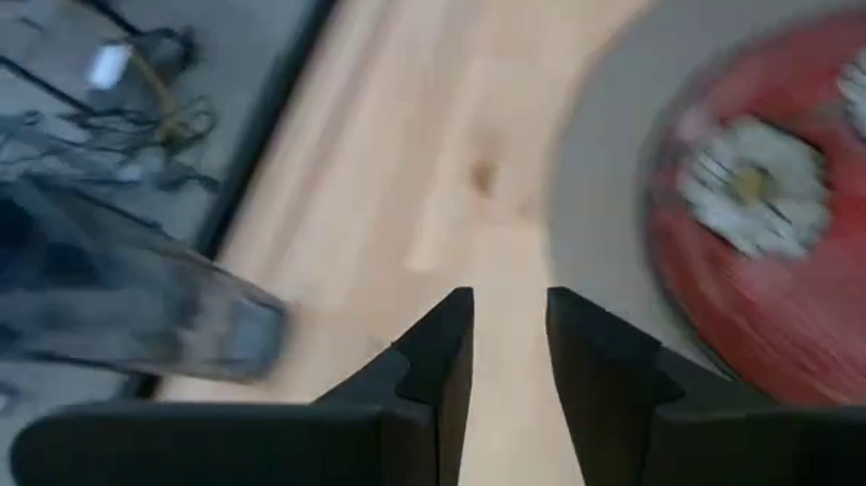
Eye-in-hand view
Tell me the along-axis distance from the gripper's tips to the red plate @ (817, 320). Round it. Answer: 0.07 m
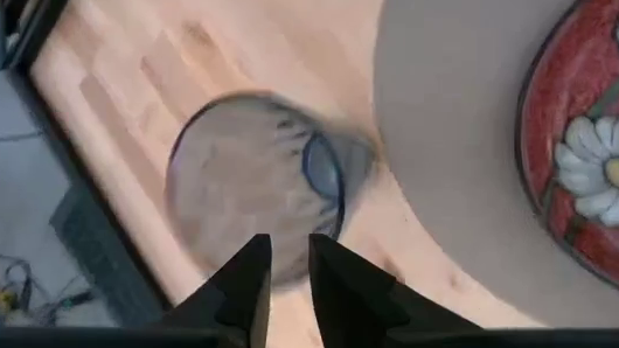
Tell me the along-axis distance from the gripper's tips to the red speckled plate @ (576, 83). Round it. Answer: 0.13 m
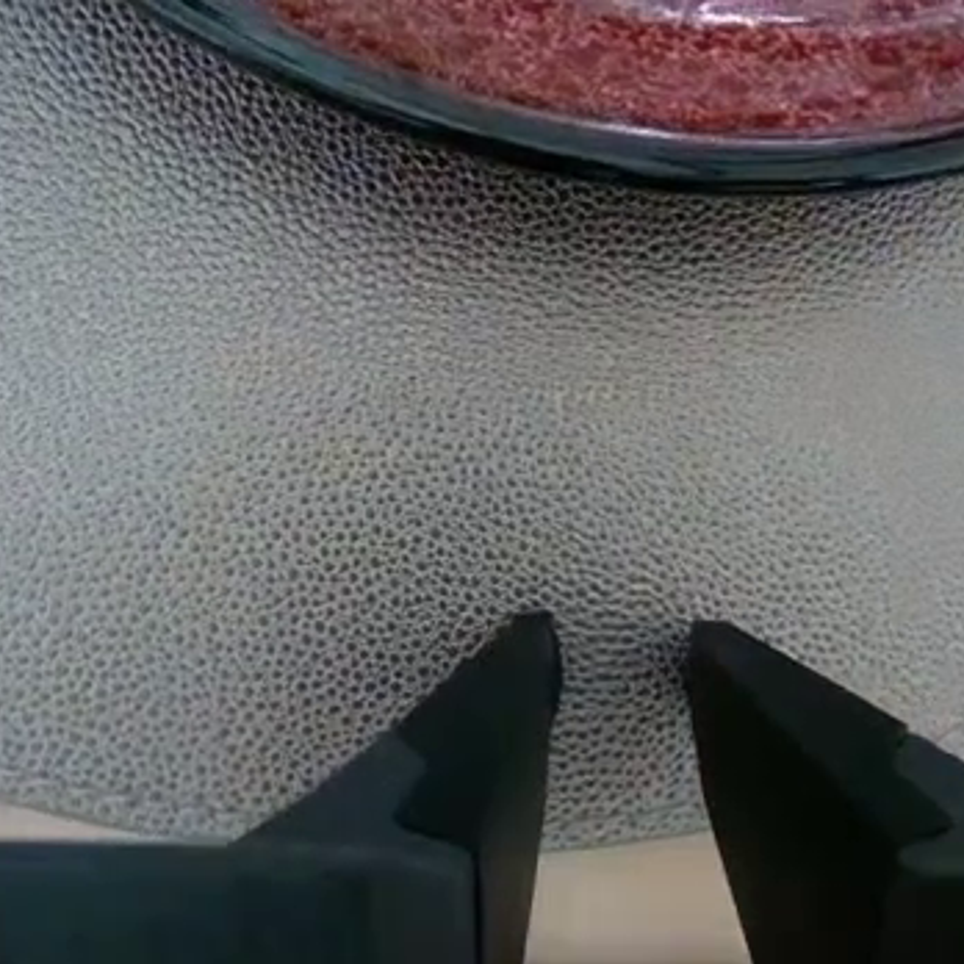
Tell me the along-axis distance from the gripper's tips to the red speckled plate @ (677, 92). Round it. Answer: 0.02 m
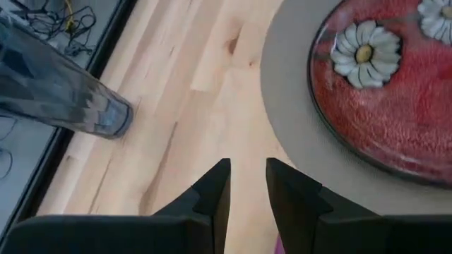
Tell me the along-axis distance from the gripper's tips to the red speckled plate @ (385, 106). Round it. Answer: 0.10 m
